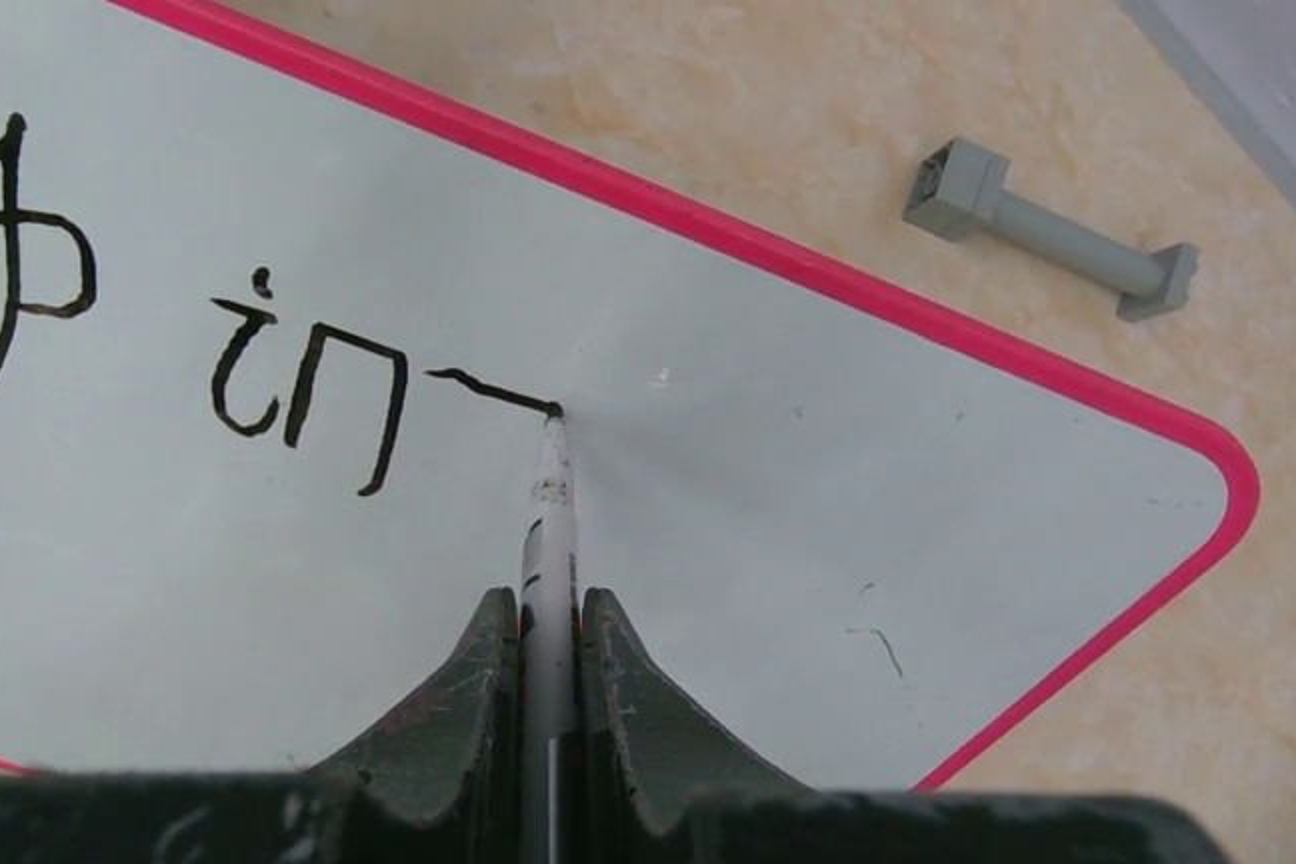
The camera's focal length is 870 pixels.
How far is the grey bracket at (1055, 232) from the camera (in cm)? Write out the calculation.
Physical size ≈ 14.3 cm
Edge pixels: (919, 172), (1186, 291)
Apparent size = √((1186 - 919)² + (291 - 172)²) = 292 px
Depth = focal length · physical size / apparent size = 870 · 14.3 / 292 = 42.6 cm
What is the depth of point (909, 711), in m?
0.235
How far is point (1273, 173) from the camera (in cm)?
45.4
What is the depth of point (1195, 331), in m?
0.444
